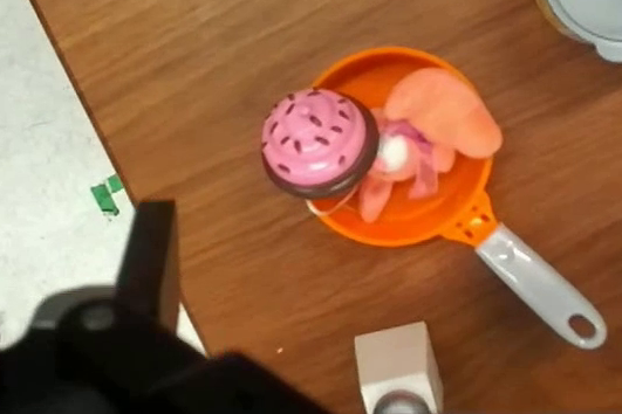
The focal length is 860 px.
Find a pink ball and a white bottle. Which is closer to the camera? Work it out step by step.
Pink ball: at (314, 140), depth ~ 34.0 cm
White bottle: at (394, 354), depth ~ 38.4 cm
Compare the depths: 34.0 < 38.4
Answer: pink ball
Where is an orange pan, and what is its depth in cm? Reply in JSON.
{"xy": [373, 74], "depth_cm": 39.3}
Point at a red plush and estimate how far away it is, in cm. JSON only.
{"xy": [445, 115], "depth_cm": 35.8}
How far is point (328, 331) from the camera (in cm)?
42.3
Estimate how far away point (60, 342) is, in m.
0.11
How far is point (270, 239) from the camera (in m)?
0.42
